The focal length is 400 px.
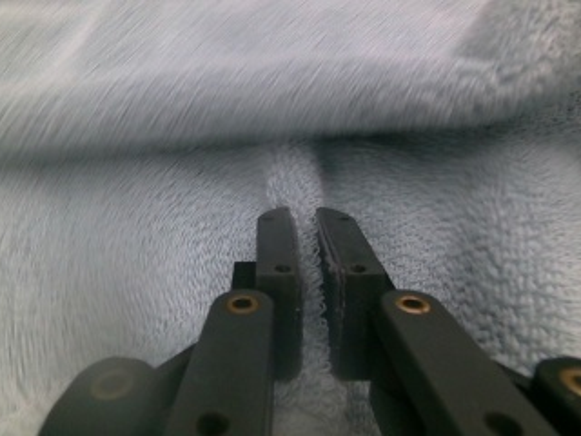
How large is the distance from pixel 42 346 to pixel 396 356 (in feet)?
0.297

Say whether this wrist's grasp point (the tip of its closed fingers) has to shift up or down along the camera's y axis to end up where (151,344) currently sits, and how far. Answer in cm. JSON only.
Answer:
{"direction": "down", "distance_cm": 2.5}

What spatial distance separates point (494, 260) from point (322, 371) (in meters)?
0.050

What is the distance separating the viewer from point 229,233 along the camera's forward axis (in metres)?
0.115

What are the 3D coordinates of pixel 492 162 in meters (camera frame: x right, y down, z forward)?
(0.062, -0.017, 0.125)

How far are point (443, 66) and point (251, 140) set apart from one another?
0.061m

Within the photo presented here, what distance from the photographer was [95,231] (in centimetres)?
12.0

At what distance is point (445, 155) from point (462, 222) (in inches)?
1.15

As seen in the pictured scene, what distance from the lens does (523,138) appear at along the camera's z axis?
0.130 m

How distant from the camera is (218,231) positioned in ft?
0.379

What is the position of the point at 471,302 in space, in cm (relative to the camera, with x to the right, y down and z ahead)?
(4.3, 2.0, 9.7)

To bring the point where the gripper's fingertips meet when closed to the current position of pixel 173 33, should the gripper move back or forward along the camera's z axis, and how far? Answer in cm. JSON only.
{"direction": "forward", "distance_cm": 5.2}

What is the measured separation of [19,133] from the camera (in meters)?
0.129

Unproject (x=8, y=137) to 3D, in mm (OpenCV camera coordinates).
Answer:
(-98, -28, 130)

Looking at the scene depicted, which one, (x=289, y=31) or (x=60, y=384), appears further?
(x=289, y=31)

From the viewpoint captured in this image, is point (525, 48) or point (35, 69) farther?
point (35, 69)

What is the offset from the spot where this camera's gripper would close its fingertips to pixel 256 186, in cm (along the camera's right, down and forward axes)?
(-1.3, -1.7, 1.4)

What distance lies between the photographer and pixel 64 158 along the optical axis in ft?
0.443

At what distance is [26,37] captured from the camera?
6.64 inches

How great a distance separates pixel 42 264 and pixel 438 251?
0.114 metres

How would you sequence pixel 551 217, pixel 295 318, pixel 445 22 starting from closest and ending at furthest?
pixel 295 318
pixel 551 217
pixel 445 22

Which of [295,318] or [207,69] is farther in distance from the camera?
[207,69]

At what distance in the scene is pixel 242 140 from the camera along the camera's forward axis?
131 mm

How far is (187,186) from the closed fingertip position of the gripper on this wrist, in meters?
0.044

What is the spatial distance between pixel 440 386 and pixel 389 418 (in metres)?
0.022

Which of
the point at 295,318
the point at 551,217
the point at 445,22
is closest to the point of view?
the point at 295,318

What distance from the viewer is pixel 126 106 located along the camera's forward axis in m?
0.125
